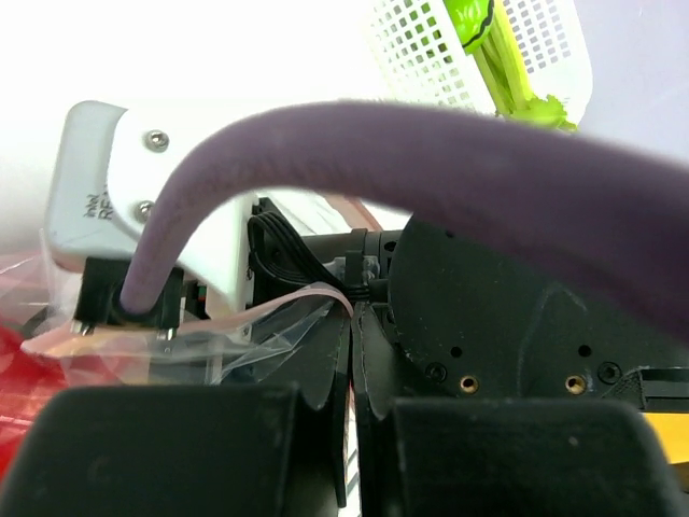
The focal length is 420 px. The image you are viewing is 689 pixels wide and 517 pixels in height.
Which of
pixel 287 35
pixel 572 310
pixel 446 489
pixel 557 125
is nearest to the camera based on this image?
pixel 446 489

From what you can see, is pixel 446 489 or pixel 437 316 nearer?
pixel 446 489

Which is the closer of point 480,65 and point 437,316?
point 437,316

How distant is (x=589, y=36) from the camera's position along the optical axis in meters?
0.573

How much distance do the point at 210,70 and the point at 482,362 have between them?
0.281 metres

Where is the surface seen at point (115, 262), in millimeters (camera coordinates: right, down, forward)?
(-63, 1, 112)

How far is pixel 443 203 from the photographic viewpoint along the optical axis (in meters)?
0.043

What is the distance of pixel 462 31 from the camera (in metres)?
0.386

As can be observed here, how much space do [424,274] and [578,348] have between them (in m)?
0.043

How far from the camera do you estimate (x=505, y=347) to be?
4.27 inches

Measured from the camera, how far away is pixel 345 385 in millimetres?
83

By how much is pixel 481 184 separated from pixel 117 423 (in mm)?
38

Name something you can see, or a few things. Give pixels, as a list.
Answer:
- purple cable (431, 151)

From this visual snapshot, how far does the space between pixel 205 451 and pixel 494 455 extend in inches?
0.84

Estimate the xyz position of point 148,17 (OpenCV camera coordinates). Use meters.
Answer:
(-0.132, -0.158, 0.272)

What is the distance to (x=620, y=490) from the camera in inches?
1.14

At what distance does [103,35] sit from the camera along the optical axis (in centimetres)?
25.4

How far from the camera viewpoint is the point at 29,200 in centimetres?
22.6
